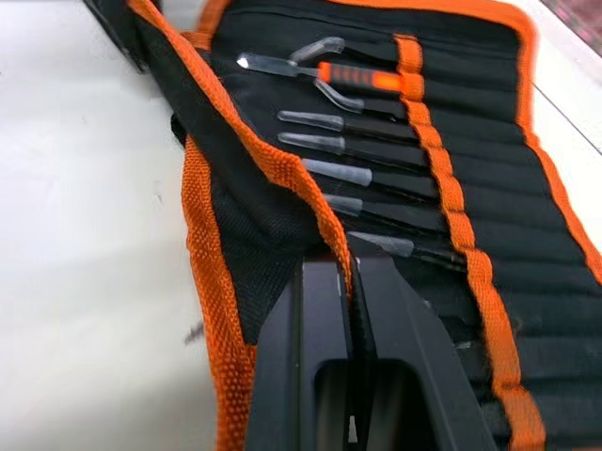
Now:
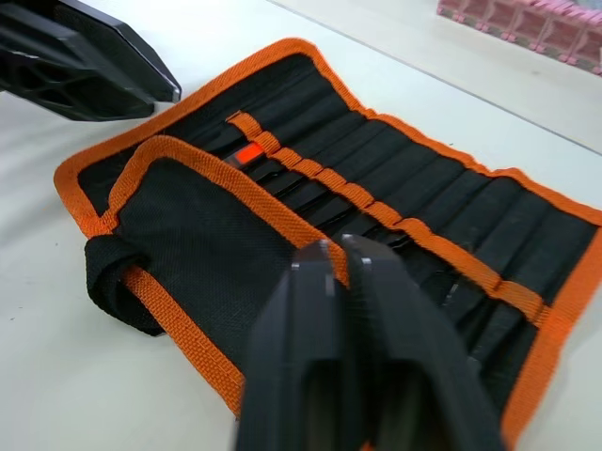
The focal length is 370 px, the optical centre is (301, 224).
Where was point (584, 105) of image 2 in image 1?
out of view
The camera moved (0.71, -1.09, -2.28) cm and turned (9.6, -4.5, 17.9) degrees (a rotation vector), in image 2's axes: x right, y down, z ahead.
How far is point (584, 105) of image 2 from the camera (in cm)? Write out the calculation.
Match in image 1: out of view, so can't triangulate
Estimated depth: about 24.7 cm
